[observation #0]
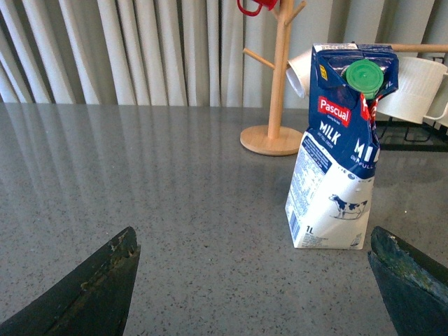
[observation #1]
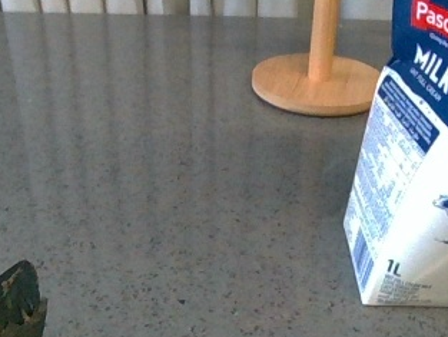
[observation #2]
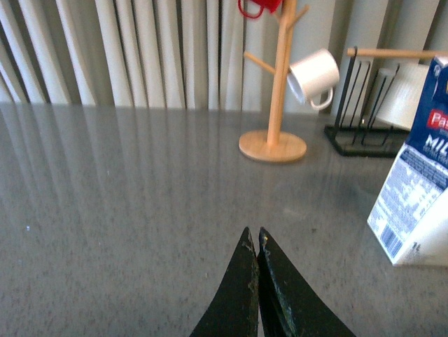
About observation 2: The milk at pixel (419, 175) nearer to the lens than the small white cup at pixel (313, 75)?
yes
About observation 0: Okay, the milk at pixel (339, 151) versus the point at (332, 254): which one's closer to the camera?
Looks like the milk at pixel (339, 151).
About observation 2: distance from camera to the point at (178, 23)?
It's 63.9 centimetres away.
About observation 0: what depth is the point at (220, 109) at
Maybe 73.6 centimetres.
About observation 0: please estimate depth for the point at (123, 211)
Roughly 35.1 centimetres.
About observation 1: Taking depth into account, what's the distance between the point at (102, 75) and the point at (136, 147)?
About 15.6 centimetres, straight-line.
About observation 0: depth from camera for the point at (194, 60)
That's 67.6 centimetres.
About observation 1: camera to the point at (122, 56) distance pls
Roughly 61.9 centimetres from the viewpoint.
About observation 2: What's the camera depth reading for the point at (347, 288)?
I'd say 26.2 centimetres.
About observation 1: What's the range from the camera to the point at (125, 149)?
It's about 43.9 centimetres away.
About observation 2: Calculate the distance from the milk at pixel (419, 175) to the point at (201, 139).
Straight line: 38.8 centimetres.
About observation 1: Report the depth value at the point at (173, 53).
Somewhere near 62.7 centimetres.
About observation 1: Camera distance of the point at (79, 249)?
The depth is 33.6 centimetres.
